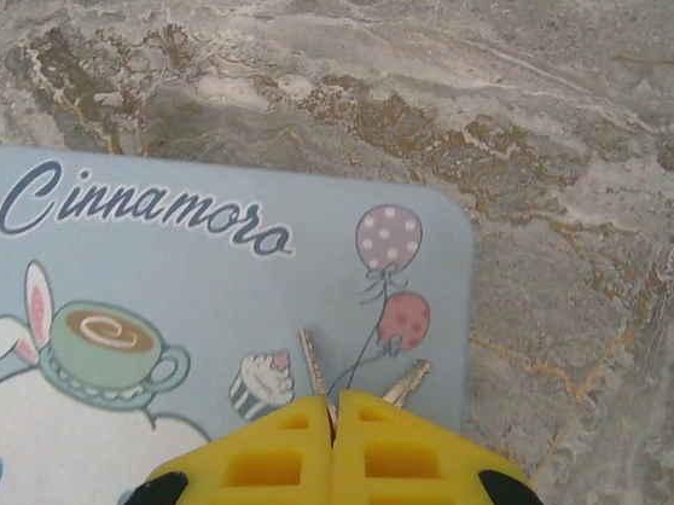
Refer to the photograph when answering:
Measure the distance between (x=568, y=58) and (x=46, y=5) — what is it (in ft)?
0.888

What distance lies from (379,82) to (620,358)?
147 millimetres

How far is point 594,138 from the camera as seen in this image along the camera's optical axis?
0.634 ft

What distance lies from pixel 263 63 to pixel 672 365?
0.207m

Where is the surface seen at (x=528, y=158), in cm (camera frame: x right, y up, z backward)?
(7.8, 3.9, -19.4)

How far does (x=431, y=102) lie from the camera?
8.13 inches

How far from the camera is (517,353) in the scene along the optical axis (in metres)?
0.172

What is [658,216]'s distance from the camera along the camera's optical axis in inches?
7.13

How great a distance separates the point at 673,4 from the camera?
0.208 metres

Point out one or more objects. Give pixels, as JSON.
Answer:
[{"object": "small silver key", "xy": [314, 365]}]

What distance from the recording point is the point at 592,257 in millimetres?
179

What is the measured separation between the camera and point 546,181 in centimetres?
19.0

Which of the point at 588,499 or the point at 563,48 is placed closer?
the point at 588,499

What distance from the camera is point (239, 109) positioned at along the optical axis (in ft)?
0.711

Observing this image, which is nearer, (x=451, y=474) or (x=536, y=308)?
(x=451, y=474)

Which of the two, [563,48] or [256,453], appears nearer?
[256,453]

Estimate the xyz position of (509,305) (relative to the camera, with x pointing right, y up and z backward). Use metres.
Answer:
(0.064, -0.020, -0.177)

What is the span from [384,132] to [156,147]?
4.14 inches
